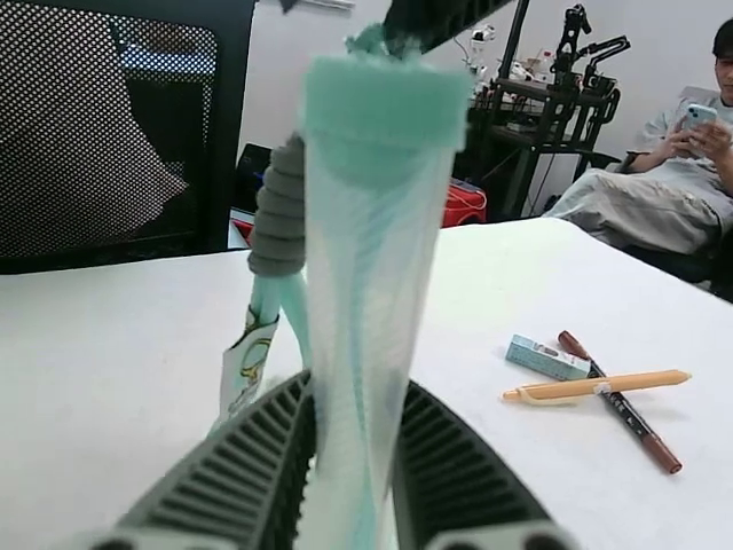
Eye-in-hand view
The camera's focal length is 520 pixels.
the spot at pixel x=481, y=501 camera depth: 9.2 cm
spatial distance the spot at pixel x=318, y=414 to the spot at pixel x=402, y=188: 5.6 cm
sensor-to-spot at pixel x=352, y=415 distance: 11.3 cm
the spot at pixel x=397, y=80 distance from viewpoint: 8.3 cm
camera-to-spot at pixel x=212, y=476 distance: 9.3 cm
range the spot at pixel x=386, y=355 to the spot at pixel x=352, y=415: 1.6 cm
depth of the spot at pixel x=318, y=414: 11.7 cm
